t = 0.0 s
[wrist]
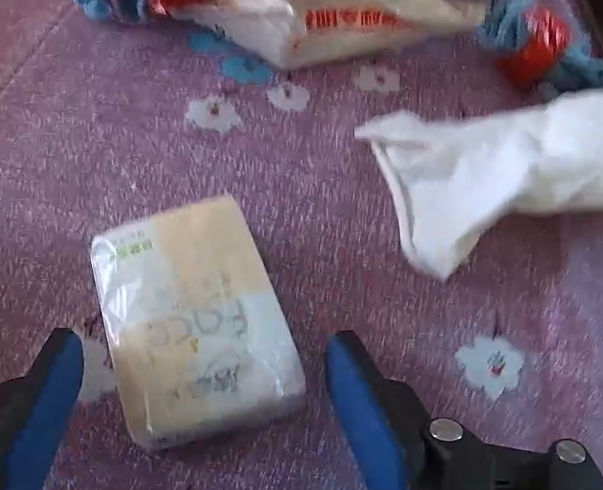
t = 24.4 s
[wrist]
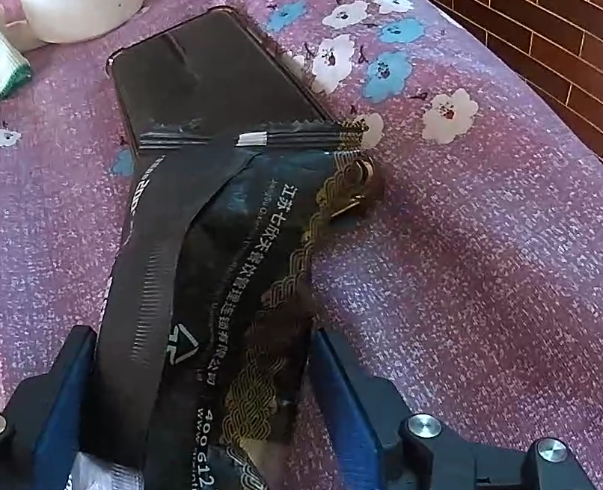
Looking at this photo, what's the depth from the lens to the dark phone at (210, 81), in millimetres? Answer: 195
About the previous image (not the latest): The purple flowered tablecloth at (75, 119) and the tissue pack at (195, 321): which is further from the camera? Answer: purple flowered tablecloth
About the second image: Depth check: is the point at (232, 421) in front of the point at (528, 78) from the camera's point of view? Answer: Yep
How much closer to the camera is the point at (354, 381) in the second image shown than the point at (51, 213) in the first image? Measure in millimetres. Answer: 51
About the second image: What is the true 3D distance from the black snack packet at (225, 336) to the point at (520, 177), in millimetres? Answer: 101
